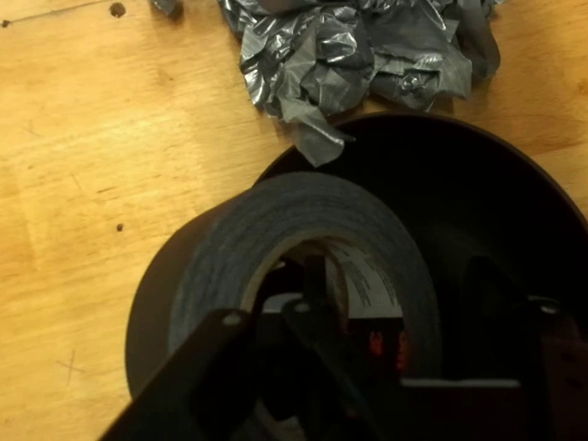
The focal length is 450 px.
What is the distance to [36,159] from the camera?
27.8 centimetres

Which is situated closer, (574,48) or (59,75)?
(574,48)

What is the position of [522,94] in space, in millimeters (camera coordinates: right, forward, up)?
(135, 260, 75)

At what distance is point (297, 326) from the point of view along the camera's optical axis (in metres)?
0.114

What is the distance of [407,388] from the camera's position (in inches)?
3.70

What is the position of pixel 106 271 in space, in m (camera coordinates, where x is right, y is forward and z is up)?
(-0.109, 0.269, -0.030)

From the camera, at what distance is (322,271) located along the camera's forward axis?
14.9cm

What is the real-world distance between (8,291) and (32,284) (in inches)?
0.56

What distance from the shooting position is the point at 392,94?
23.6 cm

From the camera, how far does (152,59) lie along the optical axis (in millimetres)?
278

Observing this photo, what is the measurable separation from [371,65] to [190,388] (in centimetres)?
17.7

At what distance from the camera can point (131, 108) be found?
0.276 metres

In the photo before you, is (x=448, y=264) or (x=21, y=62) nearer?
(x=448, y=264)

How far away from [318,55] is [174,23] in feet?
0.385

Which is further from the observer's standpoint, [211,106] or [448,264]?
[211,106]

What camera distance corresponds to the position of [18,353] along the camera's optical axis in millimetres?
268

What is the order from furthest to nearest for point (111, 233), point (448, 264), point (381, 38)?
point (111, 233), point (448, 264), point (381, 38)

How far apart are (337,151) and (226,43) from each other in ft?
0.406

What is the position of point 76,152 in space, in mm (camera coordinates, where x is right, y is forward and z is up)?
(-130, 276, 40)

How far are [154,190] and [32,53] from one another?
0.114 meters

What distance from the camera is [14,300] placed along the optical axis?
27.1 centimetres

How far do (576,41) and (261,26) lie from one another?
18.7 centimetres

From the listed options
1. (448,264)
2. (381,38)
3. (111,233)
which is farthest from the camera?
(111,233)
